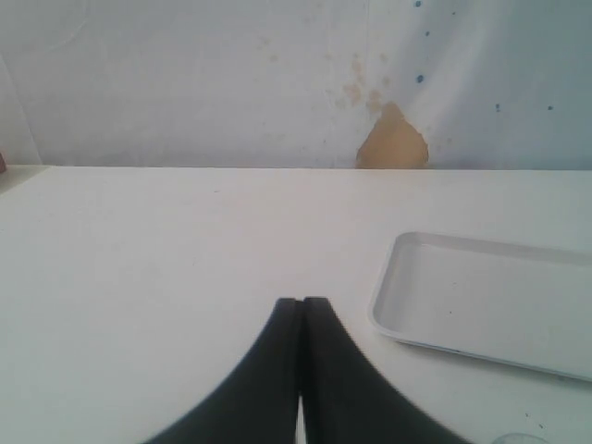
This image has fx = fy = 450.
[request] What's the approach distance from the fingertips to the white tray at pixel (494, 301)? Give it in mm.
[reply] 261mm forward.
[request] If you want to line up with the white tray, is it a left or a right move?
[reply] Hmm, right.
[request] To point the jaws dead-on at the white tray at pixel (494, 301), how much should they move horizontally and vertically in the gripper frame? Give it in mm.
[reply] Move 182mm right and 161mm down.
